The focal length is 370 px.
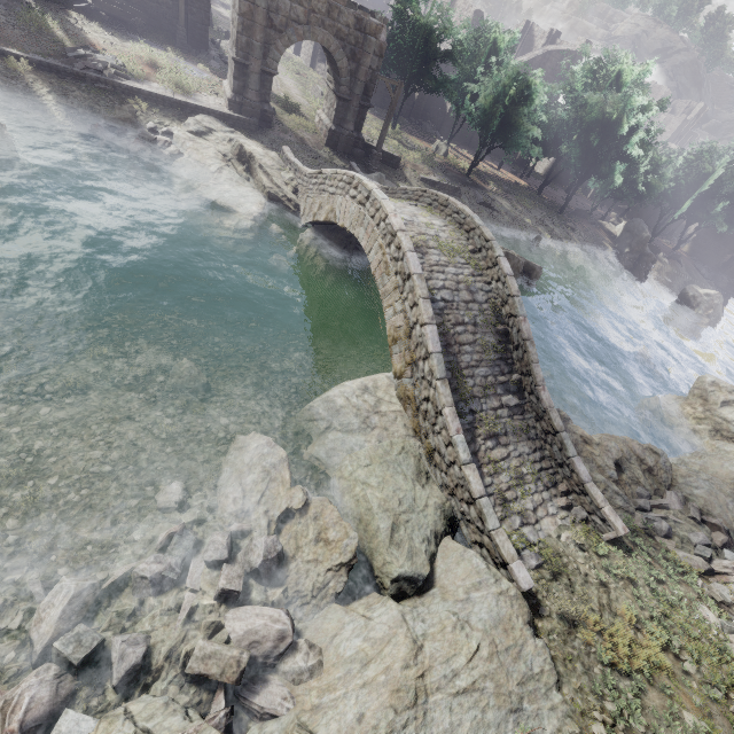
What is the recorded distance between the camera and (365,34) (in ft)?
63.0

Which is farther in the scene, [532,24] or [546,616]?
[532,24]

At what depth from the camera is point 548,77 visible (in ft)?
144

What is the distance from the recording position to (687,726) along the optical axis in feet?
20.5

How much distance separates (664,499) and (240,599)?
12596mm

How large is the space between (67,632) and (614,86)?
156 feet

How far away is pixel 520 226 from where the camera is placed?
30.8m

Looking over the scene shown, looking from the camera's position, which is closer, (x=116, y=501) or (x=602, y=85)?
(x=116, y=501)

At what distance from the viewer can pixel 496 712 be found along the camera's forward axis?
19.1 feet

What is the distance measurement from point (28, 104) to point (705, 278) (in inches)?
2975

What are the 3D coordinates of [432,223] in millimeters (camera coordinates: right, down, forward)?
(2340, -5108, 13023)

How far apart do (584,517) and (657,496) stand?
433cm

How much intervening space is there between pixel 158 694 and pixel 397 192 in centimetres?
1739

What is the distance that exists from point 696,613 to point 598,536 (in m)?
2.22

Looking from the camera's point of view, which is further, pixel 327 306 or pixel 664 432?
pixel 664 432

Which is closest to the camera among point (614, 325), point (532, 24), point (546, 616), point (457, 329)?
point (546, 616)

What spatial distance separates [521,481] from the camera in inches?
387

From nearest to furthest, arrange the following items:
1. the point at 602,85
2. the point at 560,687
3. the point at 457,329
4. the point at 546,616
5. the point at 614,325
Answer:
the point at 560,687
the point at 546,616
the point at 457,329
the point at 614,325
the point at 602,85

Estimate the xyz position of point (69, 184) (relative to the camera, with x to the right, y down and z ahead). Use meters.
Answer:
(-11.37, -6.99, 14.02)

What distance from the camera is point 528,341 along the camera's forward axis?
11.2m

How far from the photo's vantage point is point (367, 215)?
38.2 feet

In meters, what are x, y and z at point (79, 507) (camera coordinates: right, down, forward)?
(-5.40, 2.64, 6.89)

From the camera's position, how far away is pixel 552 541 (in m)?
9.06
